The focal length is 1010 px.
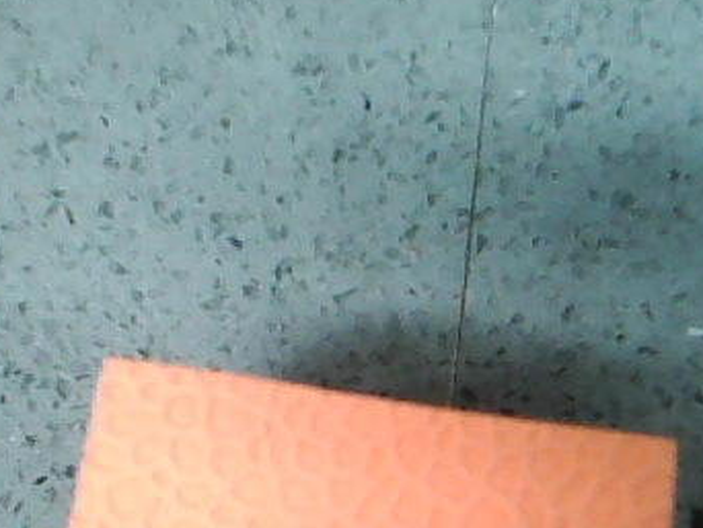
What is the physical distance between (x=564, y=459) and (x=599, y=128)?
3.77 inches

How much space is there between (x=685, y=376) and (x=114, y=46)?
0.12m

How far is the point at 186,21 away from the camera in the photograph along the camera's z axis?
0.620 ft

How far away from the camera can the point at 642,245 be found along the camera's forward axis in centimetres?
17.3

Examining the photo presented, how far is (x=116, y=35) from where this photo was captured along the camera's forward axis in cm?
18.9

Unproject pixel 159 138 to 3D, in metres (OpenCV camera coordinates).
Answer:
(-0.034, -0.022, 0.183)

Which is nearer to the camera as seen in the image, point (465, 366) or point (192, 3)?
point (465, 366)

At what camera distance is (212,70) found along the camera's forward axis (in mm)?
186

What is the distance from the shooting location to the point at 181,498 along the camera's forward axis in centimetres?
9.4

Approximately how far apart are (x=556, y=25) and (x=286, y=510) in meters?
0.12

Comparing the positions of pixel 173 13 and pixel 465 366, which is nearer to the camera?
pixel 465 366

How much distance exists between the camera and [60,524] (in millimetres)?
164

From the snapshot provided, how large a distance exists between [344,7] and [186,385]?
109 mm

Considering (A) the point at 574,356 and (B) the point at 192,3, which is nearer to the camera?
(A) the point at 574,356

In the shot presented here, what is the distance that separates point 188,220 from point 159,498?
0.295ft

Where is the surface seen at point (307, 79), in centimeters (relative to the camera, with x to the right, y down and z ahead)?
(-0.8, -3.3, 18.5)

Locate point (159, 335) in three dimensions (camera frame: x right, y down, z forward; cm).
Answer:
(-3.3, 1.2, 17.3)

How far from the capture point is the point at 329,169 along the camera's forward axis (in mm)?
180

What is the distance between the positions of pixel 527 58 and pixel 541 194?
2.6cm

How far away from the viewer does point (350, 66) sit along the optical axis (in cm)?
18.5

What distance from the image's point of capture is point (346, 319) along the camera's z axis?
17.2 centimetres
